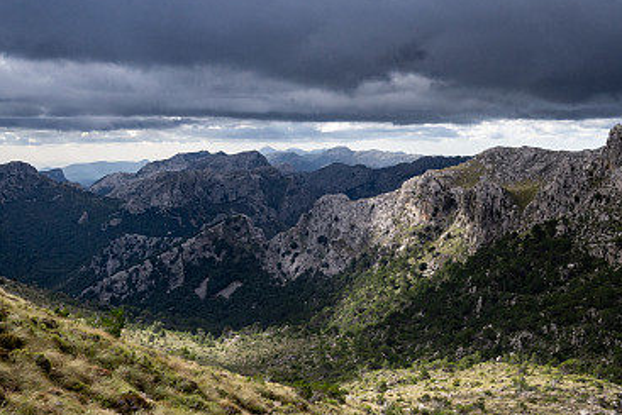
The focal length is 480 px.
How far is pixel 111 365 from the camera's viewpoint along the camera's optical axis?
1960 cm

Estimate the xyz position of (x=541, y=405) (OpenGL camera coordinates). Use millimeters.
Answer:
(28106, -23877, -52098)

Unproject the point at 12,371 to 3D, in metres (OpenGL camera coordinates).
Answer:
(-7.77, -4.61, -15.04)

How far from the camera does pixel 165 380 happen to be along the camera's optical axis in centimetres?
1992

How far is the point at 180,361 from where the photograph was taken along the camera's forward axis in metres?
26.0

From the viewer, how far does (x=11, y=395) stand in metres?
13.4

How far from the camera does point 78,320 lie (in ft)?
85.9

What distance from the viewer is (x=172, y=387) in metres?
19.4

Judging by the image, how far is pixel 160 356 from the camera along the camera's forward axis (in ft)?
82.6

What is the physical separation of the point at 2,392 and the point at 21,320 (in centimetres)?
677

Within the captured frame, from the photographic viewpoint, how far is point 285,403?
23675mm

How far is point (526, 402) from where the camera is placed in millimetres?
54942

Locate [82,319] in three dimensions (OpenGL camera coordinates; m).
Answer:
(-11.18, -5.99, -27.89)
